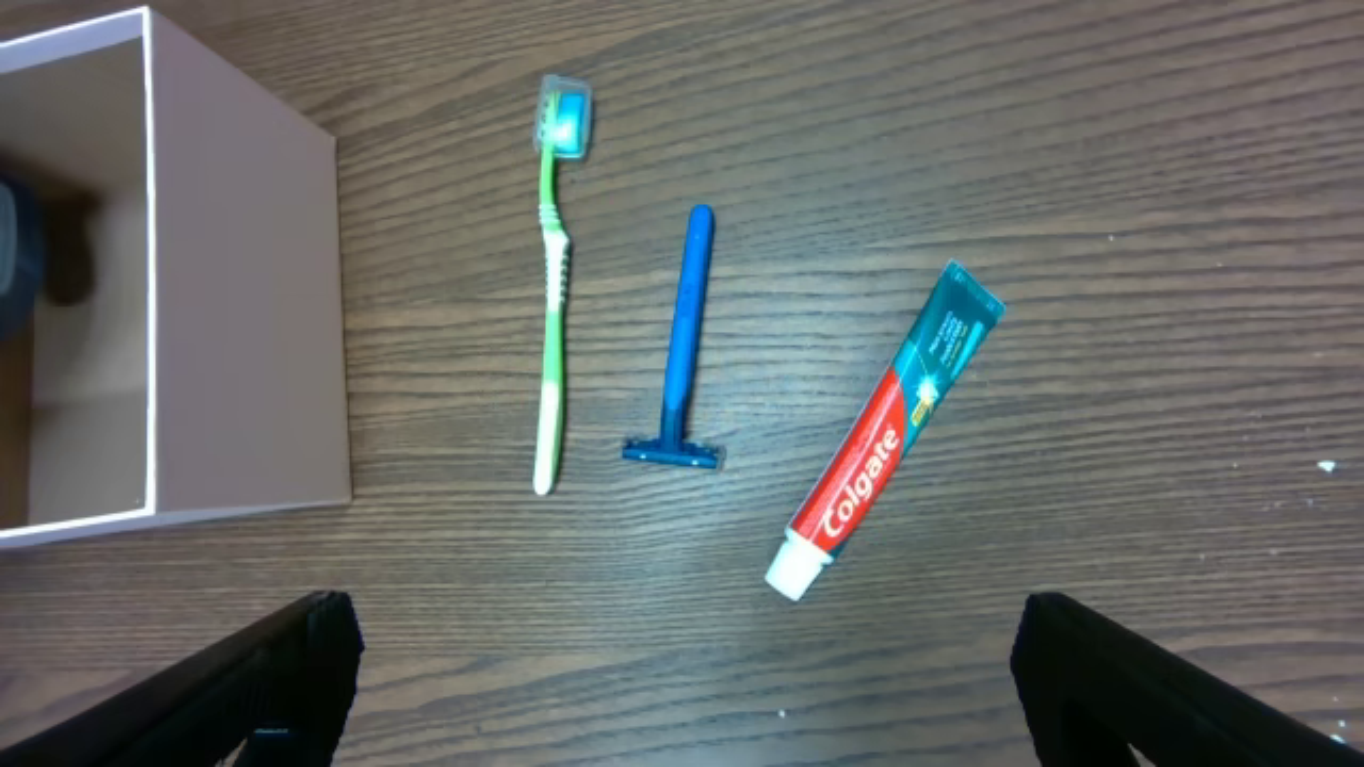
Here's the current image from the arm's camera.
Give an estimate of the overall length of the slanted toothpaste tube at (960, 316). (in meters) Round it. About 0.14 meters.
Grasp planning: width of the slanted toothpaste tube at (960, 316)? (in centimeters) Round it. About 2 centimeters.
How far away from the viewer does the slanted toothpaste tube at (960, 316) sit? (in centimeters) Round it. About 27 centimeters.
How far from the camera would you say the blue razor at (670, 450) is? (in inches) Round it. About 11 inches.
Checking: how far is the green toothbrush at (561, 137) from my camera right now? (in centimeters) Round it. About 32 centimeters.
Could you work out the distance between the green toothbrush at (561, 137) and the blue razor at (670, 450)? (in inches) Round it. About 6 inches.
